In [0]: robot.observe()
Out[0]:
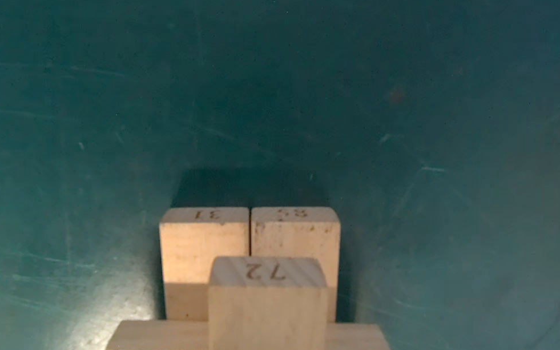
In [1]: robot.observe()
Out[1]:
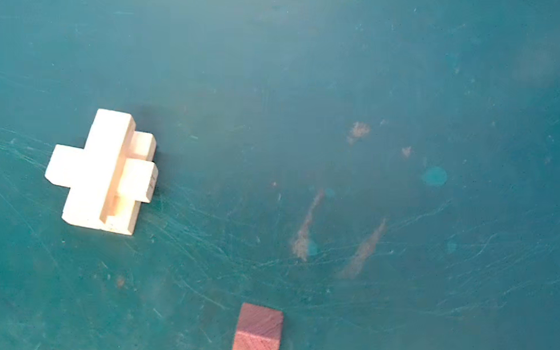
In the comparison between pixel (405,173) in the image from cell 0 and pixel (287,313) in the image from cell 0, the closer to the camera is pixel (287,313) in the image from cell 0.
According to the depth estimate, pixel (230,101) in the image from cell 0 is 11.1 cm from the camera.
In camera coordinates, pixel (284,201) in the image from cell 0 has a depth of 11.7 cm.
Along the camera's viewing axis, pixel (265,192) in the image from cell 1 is 30.2 cm out.
